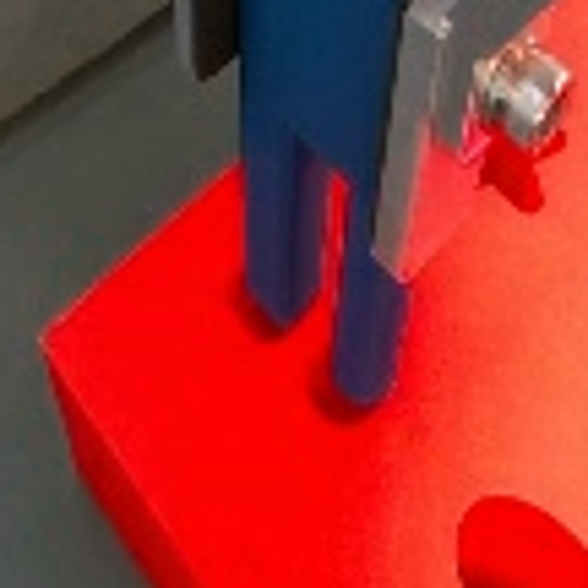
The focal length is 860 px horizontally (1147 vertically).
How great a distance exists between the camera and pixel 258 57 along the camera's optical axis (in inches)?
5.83

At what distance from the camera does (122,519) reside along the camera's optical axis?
0.214m

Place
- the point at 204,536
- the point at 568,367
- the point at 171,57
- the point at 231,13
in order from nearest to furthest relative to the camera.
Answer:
the point at 231,13, the point at 204,536, the point at 568,367, the point at 171,57

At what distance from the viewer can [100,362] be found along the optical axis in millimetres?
195

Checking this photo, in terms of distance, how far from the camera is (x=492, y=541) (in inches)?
7.47

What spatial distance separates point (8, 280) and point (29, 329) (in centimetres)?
1.7

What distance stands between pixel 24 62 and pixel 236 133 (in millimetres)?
76

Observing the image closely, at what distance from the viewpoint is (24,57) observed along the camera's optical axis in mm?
291

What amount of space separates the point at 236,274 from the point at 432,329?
0.156ft

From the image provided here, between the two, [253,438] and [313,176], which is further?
[253,438]

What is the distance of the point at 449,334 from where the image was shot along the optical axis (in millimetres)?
200

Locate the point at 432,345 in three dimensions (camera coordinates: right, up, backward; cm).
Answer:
(3.2, -0.9, -19.8)

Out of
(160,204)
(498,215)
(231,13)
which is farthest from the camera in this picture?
(160,204)

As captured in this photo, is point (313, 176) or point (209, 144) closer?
point (313, 176)

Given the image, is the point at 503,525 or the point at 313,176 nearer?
the point at 313,176

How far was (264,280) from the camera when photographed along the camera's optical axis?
7.25 inches

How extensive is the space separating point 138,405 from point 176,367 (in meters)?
0.011

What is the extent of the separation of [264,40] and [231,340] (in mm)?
68

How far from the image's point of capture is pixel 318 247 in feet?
0.590

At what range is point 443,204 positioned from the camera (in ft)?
0.422

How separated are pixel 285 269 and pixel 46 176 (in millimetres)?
140

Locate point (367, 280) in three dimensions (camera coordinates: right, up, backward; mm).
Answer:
(13, 2, -158)

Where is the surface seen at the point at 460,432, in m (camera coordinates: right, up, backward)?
(0.036, -0.023, -0.188)
